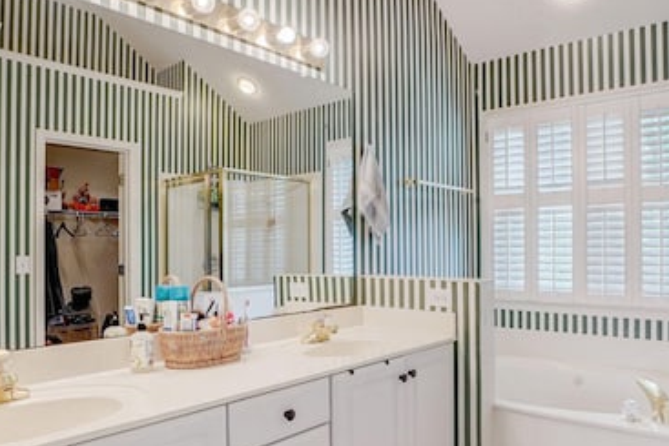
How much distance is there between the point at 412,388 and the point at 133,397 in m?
1.03

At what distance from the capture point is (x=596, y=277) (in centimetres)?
305

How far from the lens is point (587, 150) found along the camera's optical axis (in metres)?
3.11

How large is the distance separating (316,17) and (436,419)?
1941mm

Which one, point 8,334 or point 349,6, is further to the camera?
point 349,6

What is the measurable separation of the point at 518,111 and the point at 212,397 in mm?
2753

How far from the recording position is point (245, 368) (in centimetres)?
184

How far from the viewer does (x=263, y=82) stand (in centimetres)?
237

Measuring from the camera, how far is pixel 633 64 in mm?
2927

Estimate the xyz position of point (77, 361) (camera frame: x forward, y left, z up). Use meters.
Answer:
(1.77, 0.77, -0.42)

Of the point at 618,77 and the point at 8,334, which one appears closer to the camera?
the point at 8,334

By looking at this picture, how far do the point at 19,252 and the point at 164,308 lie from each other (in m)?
0.45

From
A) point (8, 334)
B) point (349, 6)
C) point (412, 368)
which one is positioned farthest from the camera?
point (349, 6)

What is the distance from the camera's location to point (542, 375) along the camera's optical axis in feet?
10.1

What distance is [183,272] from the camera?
6.59ft

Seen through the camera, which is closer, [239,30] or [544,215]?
[239,30]

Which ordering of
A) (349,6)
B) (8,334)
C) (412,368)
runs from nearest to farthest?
(8,334), (412,368), (349,6)

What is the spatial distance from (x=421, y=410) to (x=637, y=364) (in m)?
1.52

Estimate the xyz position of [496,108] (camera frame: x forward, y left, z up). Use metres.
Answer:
(3.55, -1.11, 0.78)

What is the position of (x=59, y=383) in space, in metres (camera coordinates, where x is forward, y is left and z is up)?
(1.71, 0.79, -0.47)

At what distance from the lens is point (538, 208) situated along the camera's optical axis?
10.9 feet

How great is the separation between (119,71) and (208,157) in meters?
0.40

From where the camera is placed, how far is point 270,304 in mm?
2343
